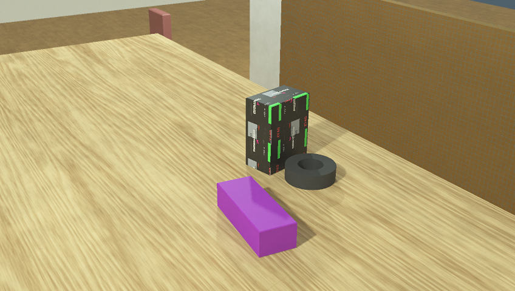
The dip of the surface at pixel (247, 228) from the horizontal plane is 90 degrees.
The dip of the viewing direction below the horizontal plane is 25 degrees.
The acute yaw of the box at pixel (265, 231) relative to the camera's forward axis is 26 degrees.
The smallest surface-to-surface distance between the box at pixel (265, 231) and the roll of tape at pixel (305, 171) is 59 mm.
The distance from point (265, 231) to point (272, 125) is 179 mm.
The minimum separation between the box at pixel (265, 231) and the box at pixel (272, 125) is 62 mm.
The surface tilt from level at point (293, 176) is 90 degrees.
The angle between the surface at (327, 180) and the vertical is 0 degrees.
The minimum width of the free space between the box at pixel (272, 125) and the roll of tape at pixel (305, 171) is 7 mm.
